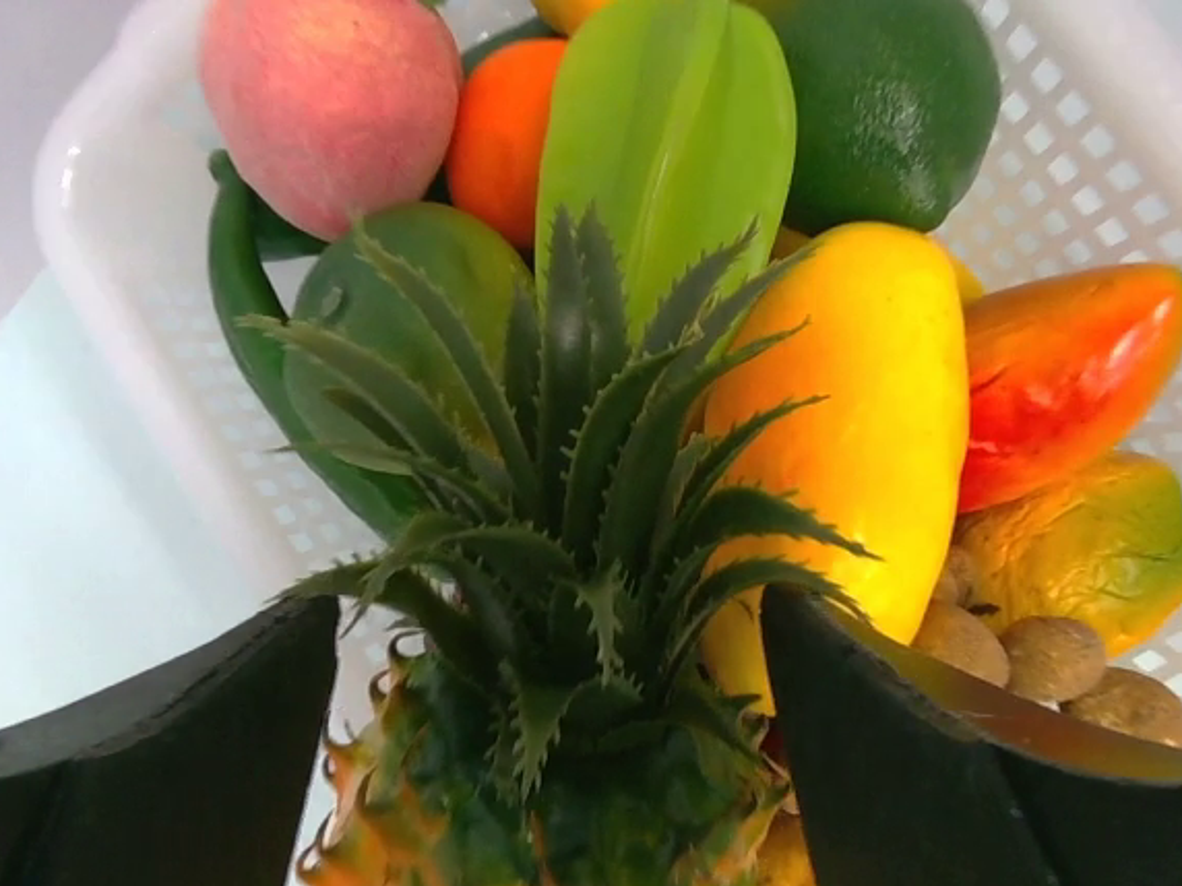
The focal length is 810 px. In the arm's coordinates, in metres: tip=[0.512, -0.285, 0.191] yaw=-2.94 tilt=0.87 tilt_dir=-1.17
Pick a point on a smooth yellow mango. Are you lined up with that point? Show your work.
Smooth yellow mango: pixel (871, 455)
Spot straight below the gripper: (545, 584)
Error right in the image: about 0.062 m
Error up in the image: about 0.024 m
Image right, in the arm's axes = (cos(yaw), sin(yaw)) = (cos(-2.94), sin(-2.94)) = (-0.980, -0.200)
Image up, in the arm's axes = (-sin(yaw), cos(yaw)) = (0.200, -0.980)
Move = error right * image right + error up * image up = 0.062 * (-0.980, -0.200) + 0.024 * (0.200, -0.980) = (-0.056, -0.036) m
Target = tip + move = (0.512, -0.285) + (-0.056, -0.036) = (0.456, -0.321) m
Distance to move = sqrt((-0.056)^2 + (-0.036)^2) = 0.067 m
Lined up (within 0.02 m)? 0.067 >= 0.02, so no
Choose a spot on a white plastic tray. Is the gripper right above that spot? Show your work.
White plastic tray: pixel (1096, 176)
Spot straight below the gripper: (545, 584)
Error right in the image: about 0.122 m
Error up in the image: about 0.092 m
Image right, in the arm's axes = (cos(yaw), sin(yaw)) = (cos(-2.94), sin(-2.94)) = (-0.980, -0.200)
Image up, in the arm's axes = (-sin(yaw), cos(yaw)) = (0.200, -0.980)
Move = error right * image right + error up * image up = 0.122 * (-0.980, -0.200) + 0.092 * (0.200, -0.980) = (-0.101, -0.115) m
Target = tip + move = (0.512, -0.285) + (-0.101, -0.115) = (0.411, -0.400) m
Distance to move = sqrt((-0.101)^2 + (-0.115)^2) = 0.153 m
Lined up (within 0.02 m)? 0.153 >= 0.02, so no
